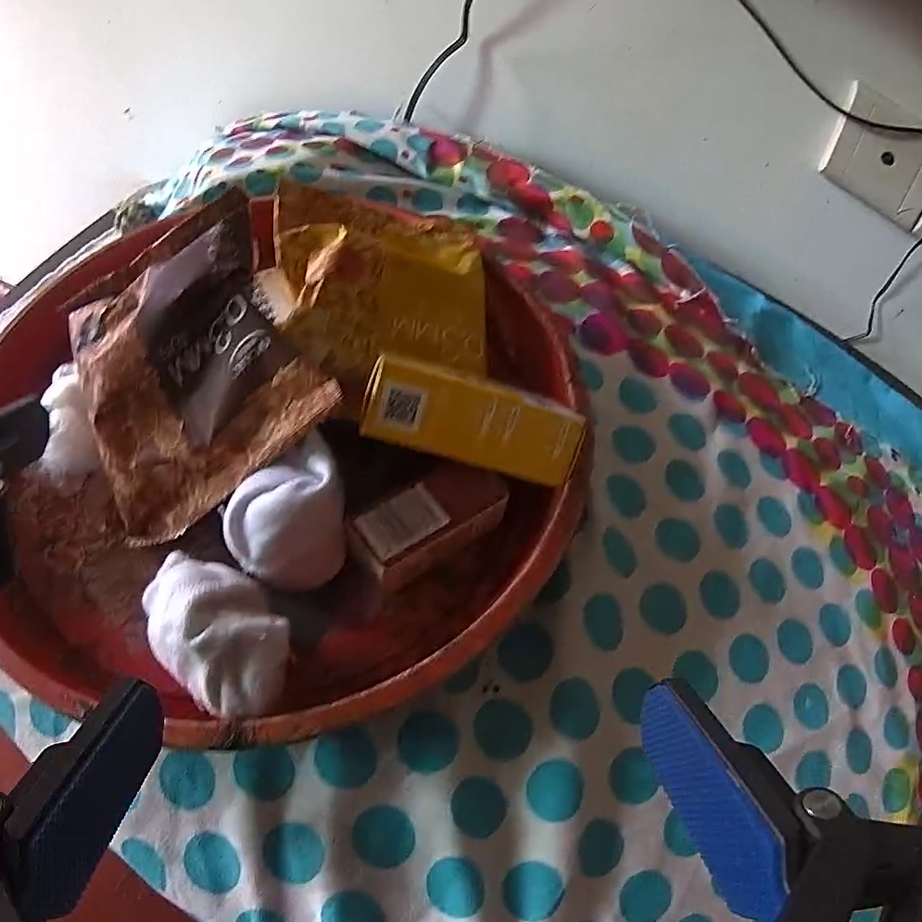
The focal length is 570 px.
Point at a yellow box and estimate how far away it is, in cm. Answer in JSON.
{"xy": [416, 405], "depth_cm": 21.1}
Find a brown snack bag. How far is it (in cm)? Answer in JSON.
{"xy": [190, 380], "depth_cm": 22.0}
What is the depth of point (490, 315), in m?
0.300
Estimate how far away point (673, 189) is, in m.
0.364
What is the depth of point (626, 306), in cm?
33.4
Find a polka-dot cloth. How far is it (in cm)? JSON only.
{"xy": [473, 874], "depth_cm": 18.7}
